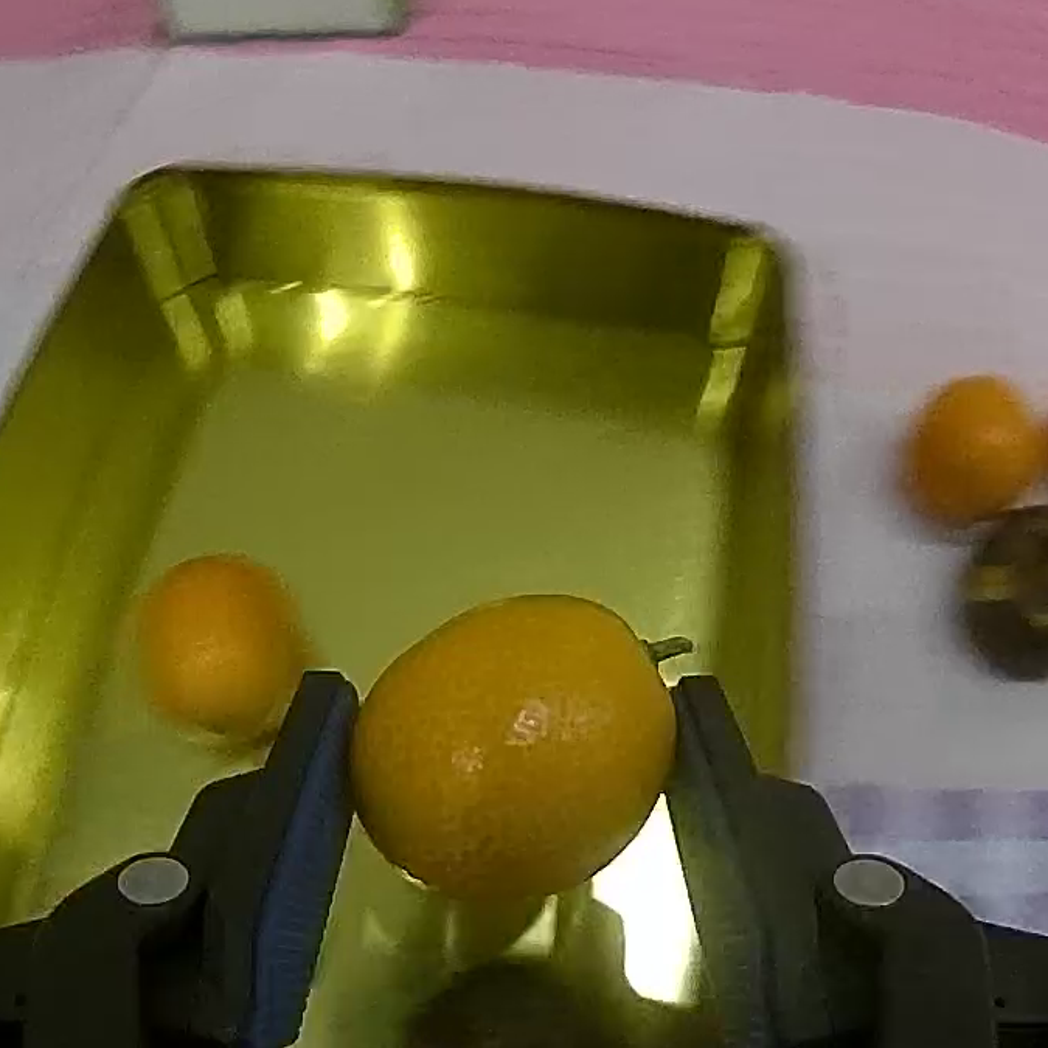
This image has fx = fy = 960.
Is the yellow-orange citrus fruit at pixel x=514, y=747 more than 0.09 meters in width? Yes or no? no
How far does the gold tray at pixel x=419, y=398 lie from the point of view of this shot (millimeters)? 255
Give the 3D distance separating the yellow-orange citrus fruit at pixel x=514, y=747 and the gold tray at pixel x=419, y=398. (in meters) 0.166
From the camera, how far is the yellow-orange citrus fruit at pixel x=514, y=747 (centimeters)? 9.7
